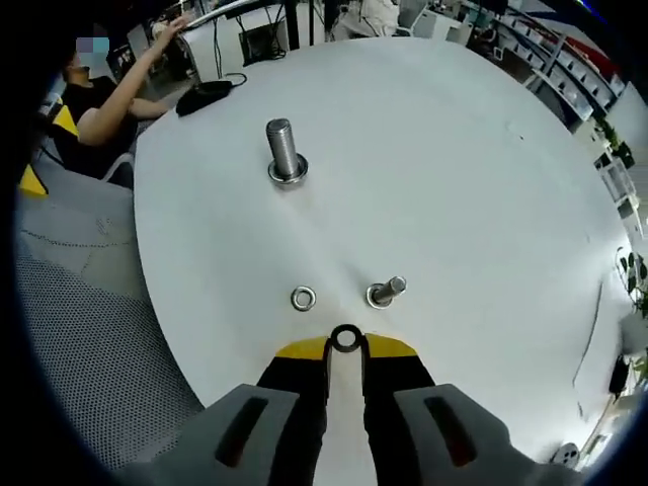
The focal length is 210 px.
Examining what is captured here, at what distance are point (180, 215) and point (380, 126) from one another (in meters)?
0.25

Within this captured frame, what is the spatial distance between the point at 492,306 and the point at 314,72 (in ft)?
1.37

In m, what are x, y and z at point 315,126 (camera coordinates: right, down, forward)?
(-0.025, -0.137, 0.223)

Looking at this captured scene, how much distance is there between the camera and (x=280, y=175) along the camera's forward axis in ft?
0.58

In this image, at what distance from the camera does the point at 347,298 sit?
6.23 inches

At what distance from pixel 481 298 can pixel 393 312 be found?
8.8 cm

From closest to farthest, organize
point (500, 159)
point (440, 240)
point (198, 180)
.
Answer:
point (440, 240) < point (198, 180) < point (500, 159)

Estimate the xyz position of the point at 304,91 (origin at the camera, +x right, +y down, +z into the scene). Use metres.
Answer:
(-0.048, -0.222, 0.254)

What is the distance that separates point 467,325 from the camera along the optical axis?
5.84 inches

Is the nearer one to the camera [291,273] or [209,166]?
[291,273]

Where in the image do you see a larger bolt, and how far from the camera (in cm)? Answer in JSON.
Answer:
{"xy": [286, 154], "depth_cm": 15.5}

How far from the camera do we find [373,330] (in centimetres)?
15.0

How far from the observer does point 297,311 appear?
6.07 inches

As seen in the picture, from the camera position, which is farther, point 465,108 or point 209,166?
point 465,108

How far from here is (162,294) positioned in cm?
15.3

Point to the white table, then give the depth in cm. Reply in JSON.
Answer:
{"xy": [456, 162], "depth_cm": 20.9}

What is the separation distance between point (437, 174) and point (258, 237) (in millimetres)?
189

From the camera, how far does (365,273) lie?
16.5 cm

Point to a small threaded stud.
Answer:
(385, 293)

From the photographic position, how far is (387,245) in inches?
6.81
